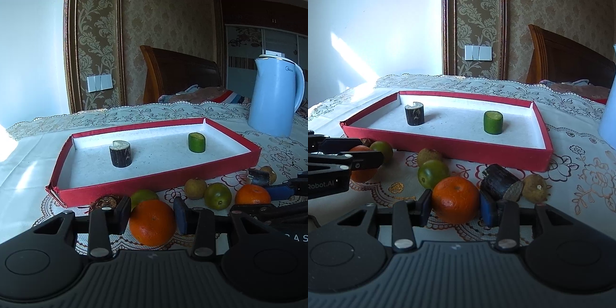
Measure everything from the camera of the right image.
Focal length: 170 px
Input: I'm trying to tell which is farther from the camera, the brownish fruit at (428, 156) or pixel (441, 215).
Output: The brownish fruit at (428, 156)
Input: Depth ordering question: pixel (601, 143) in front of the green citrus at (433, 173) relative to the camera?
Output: No
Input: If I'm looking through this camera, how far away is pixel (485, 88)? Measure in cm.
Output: 52.6 centimetres
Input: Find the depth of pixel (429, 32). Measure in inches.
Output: 30.0 inches
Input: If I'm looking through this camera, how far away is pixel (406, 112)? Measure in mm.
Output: 294 millimetres
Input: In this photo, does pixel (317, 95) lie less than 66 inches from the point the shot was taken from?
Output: Yes
